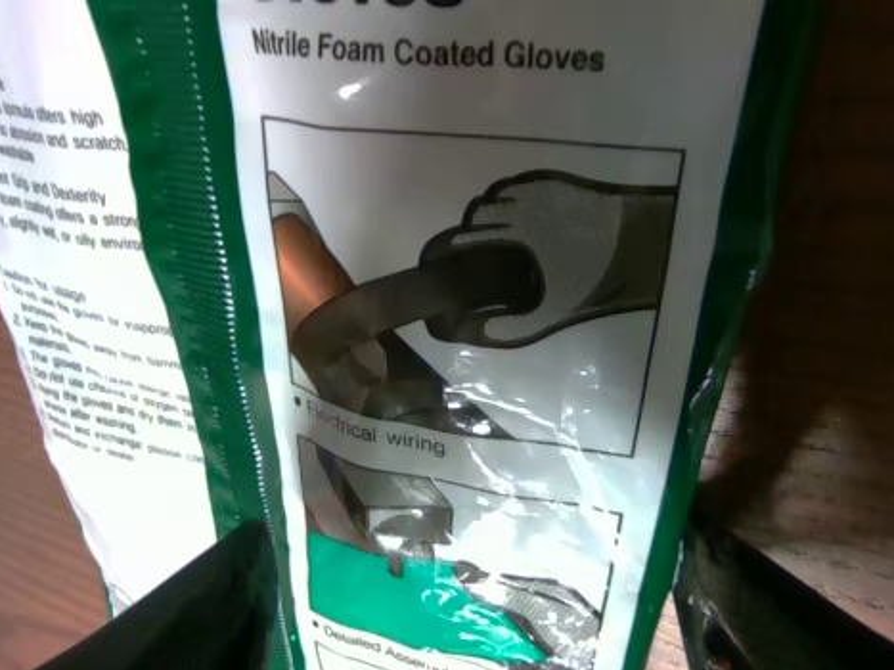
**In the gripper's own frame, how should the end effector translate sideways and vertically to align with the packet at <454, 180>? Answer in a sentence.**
The sideways and vertical offset from the gripper's axis to the packet at <454, 180> is 0.001 m to the left and 0.057 m up.

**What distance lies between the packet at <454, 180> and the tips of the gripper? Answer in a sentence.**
Measured from the fingertips, the packet at <454, 180> is 0.058 m away.

